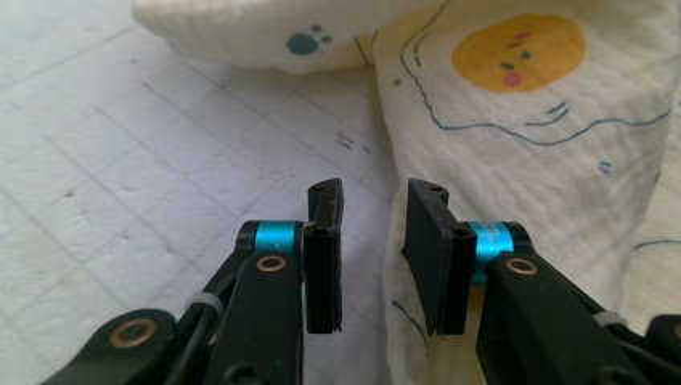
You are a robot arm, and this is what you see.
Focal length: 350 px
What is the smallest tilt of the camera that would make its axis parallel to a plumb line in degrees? 32°
